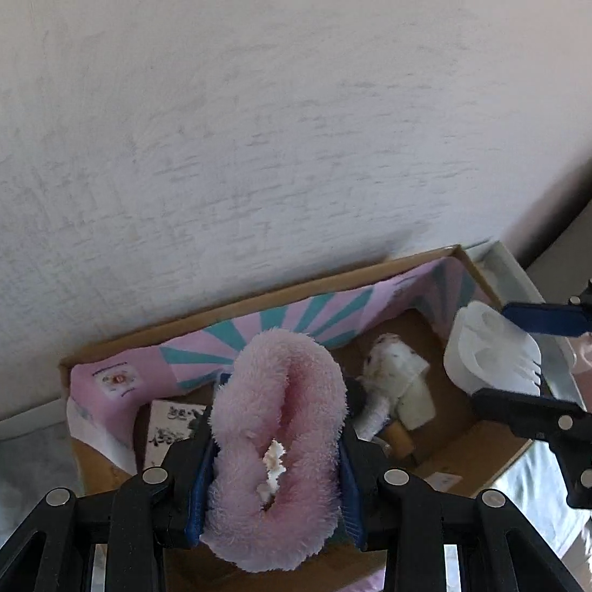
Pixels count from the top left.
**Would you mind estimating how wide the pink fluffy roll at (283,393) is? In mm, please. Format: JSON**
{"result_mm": 34}

